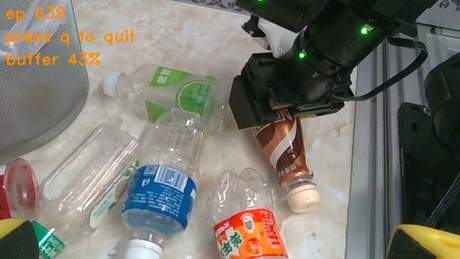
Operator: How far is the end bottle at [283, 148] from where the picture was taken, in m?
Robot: about 0.374 metres
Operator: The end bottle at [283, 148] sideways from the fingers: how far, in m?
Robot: right: 0.075 metres
